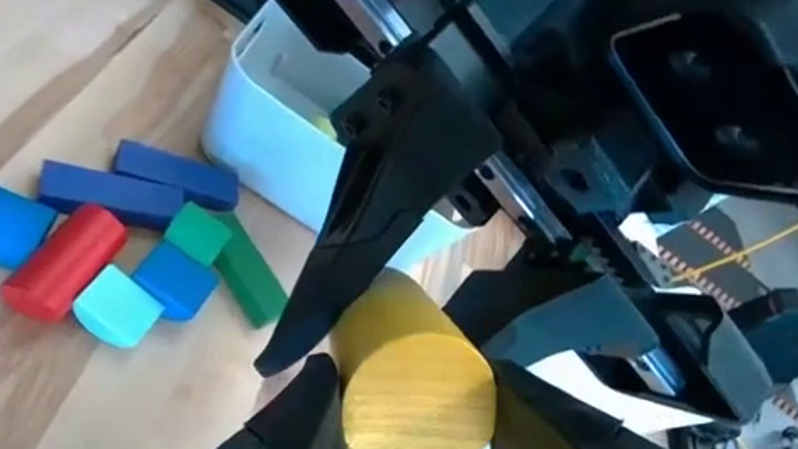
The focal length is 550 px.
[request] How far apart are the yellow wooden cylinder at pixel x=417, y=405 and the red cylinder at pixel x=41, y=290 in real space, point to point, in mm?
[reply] 226 millimeters.
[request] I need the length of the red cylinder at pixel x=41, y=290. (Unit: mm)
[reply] 65 millimeters.
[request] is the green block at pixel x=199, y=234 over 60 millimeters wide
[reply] Nope.
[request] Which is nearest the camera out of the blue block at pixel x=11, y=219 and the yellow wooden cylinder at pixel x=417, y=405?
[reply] The yellow wooden cylinder.
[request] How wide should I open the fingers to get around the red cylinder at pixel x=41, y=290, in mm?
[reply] 28 millimeters.
